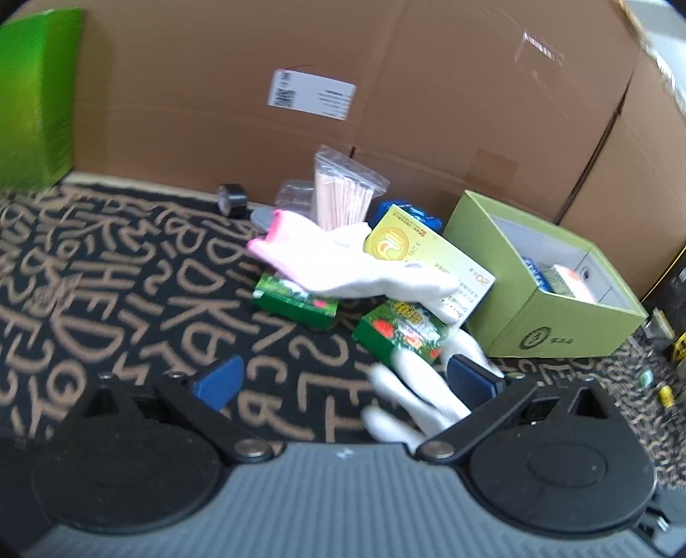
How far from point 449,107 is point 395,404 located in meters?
0.297

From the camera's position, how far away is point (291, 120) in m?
0.296

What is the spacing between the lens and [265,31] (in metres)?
0.230

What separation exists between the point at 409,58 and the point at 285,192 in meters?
0.191

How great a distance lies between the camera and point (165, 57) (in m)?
0.228

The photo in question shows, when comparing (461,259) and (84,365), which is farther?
(461,259)

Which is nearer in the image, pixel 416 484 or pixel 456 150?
pixel 416 484

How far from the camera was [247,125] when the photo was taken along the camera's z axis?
0.962ft

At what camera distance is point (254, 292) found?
22.2 centimetres

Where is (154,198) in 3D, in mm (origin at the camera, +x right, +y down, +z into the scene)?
(-202, -84, 290)

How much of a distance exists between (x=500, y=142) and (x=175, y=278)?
372mm

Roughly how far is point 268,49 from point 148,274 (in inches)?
9.16

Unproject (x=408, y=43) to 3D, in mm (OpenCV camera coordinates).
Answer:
(64, -232, 249)

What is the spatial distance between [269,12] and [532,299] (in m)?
0.347

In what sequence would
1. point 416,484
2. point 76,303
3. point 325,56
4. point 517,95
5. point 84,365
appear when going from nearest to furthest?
1. point 416,484
2. point 84,365
3. point 76,303
4. point 325,56
5. point 517,95

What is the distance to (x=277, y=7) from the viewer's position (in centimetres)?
21.5

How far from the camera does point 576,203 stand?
0.387 meters

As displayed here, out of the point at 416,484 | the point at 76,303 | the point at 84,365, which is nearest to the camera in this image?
the point at 416,484

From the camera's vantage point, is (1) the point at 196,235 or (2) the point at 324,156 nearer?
(1) the point at 196,235

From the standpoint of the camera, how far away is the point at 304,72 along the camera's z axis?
26.4 centimetres

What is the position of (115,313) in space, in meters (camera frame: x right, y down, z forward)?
(-0.160, 0.024, 0.180)

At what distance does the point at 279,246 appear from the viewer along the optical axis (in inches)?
9.51

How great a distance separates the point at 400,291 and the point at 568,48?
14.51 inches
